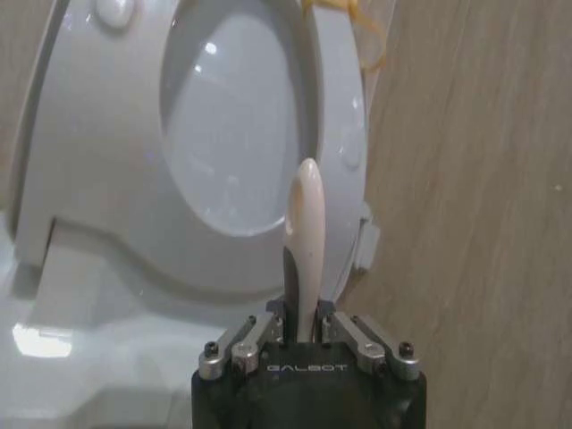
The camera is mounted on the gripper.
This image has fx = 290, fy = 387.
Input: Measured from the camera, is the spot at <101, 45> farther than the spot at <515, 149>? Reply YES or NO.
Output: NO
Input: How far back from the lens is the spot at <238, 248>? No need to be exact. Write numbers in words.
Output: fourteen inches
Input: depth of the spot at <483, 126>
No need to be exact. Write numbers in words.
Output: twenty-two inches
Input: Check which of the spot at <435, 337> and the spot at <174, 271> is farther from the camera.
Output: the spot at <435, 337>
